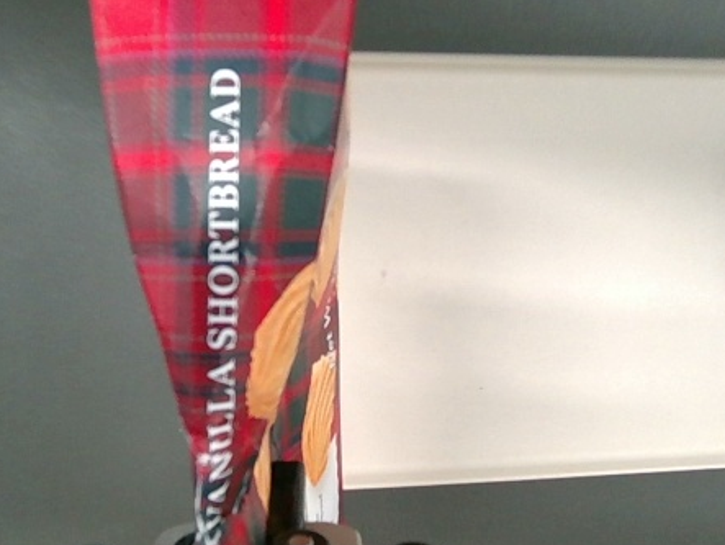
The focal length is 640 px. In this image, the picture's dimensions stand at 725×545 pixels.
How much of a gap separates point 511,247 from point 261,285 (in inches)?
13.39

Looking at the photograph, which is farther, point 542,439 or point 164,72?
point 542,439

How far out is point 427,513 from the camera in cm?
42.0

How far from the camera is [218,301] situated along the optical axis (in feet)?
0.273

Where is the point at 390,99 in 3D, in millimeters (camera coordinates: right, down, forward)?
(16, -103, 381)

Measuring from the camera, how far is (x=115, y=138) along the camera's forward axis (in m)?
0.082

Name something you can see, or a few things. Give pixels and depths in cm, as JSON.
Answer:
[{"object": "red cookie box", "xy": [231, 213], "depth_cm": 8.2}]

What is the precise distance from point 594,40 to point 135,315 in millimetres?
323

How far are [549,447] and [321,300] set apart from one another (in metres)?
0.330

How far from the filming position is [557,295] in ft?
1.369

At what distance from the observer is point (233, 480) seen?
0.294 feet

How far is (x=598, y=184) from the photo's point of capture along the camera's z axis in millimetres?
412

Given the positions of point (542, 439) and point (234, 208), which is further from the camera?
point (542, 439)

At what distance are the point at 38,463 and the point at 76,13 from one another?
0.873ft

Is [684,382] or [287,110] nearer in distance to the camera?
[287,110]

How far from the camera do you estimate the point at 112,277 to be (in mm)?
365

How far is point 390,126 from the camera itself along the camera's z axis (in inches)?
15.10

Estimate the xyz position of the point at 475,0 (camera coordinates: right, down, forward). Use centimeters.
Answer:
(6.5, -15.9, 38.2)
